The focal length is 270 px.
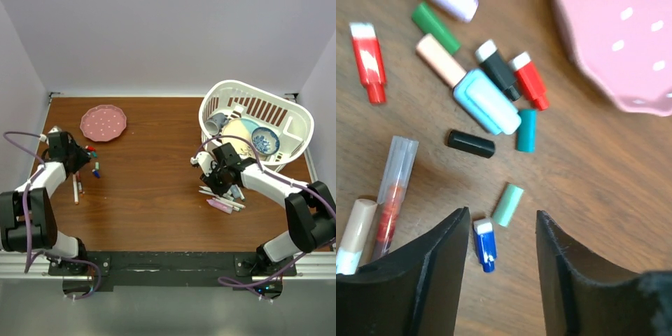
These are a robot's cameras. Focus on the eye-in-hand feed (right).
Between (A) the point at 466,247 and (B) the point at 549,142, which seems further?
(B) the point at 549,142

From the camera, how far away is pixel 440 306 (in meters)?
0.090

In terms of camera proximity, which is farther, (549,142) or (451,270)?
(549,142)

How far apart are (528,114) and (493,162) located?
0.139 feet

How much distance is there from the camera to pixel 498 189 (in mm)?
203

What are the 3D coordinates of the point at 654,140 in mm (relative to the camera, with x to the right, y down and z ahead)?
(147, -26, 258)

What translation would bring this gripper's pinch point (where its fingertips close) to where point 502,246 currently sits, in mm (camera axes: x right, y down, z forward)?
(0, 35, 65)

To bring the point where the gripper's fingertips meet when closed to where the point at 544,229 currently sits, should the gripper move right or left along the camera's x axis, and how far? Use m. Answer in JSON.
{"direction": "right", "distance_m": 0.018}

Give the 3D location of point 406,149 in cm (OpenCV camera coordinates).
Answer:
(-5.8, -1.1, 16.5)

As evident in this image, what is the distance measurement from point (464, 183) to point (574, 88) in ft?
0.370

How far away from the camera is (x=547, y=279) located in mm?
94

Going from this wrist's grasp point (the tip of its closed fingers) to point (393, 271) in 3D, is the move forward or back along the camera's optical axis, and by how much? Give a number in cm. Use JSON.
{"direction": "back", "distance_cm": 7.8}

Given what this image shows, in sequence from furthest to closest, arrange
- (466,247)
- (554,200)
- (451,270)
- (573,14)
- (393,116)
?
(554,200), (573,14), (393,116), (466,247), (451,270)

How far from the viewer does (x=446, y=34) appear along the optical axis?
16.1 cm

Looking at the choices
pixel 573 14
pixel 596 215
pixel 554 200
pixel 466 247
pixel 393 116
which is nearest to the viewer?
pixel 466 247

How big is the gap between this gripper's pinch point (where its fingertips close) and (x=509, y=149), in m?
0.066

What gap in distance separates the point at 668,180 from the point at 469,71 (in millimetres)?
232

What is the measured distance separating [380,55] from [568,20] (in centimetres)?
11.8

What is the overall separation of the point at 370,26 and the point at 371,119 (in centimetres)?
4.9

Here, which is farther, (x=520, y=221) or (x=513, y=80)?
(x=520, y=221)

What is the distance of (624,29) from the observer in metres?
0.210

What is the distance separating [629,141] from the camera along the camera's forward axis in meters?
0.245

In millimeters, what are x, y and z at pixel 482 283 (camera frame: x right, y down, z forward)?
(-17, 90, 213)

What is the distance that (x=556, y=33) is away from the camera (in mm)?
198

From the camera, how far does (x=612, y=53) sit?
21.0 centimetres

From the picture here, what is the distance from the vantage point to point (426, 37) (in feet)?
0.516

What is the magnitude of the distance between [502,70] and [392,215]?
0.114 meters
